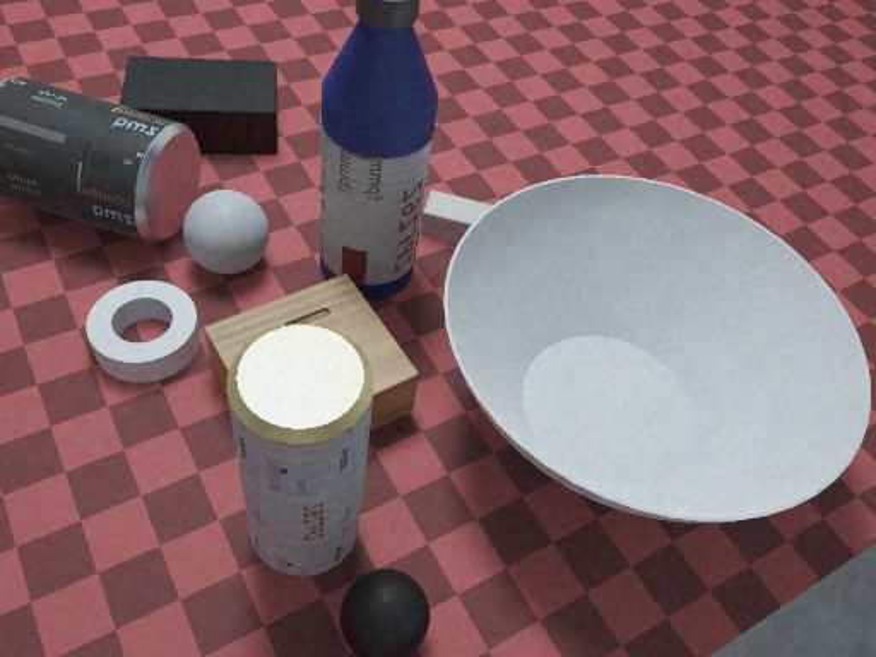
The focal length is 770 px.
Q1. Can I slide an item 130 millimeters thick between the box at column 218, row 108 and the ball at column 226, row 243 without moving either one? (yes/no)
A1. No

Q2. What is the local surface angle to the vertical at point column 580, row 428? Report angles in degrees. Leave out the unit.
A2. 90

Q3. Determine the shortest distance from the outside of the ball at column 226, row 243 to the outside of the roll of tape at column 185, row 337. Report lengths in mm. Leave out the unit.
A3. 22

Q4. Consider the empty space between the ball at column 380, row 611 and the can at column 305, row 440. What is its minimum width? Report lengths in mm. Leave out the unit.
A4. 16

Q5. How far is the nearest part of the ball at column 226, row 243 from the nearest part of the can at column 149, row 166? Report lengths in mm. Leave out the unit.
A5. 14

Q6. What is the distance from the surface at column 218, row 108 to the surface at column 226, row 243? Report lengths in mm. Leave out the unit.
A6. 125

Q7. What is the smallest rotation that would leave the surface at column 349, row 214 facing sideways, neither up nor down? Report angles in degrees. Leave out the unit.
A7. 0

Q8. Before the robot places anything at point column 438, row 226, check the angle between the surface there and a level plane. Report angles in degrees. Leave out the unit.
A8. 89

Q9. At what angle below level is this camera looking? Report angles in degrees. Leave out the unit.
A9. 51

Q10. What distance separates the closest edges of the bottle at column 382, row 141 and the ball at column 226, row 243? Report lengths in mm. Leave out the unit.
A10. 31

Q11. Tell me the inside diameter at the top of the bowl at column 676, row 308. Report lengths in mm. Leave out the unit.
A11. 210

